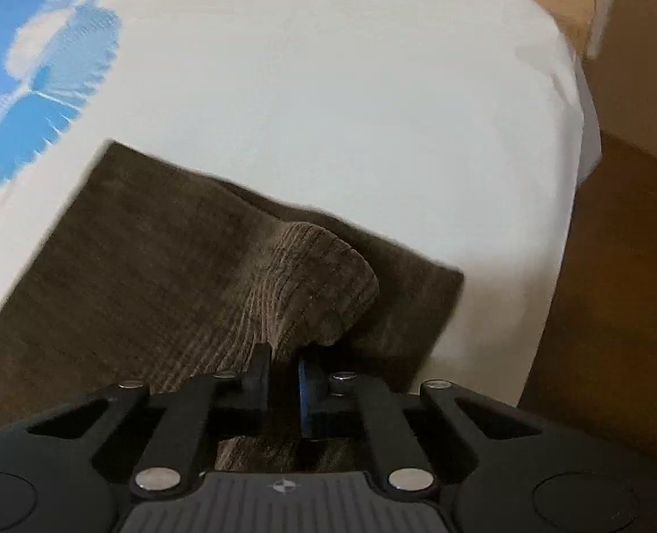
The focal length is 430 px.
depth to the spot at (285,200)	240 mm
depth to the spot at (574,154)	218 mm
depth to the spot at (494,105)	232 mm
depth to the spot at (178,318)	206 mm
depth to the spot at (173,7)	344 mm
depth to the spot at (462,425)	74 mm
